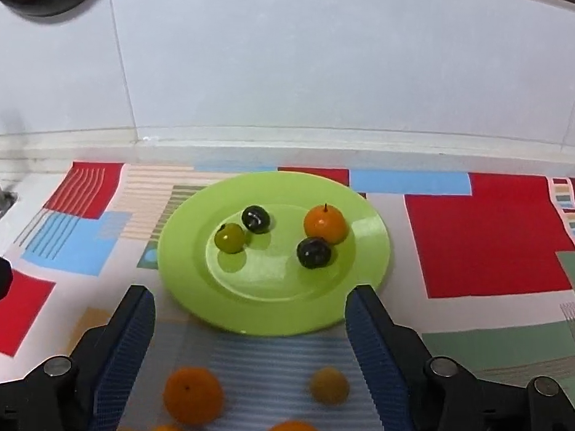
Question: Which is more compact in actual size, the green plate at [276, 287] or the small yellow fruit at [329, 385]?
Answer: small yellow fruit

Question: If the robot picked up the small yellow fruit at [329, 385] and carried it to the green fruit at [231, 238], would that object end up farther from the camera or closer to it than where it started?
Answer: farther

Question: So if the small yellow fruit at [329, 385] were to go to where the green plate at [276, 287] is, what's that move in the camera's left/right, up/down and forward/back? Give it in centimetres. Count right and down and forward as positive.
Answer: -3.1, -4.6, 9.9

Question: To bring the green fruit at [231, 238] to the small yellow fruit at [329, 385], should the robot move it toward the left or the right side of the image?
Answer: right

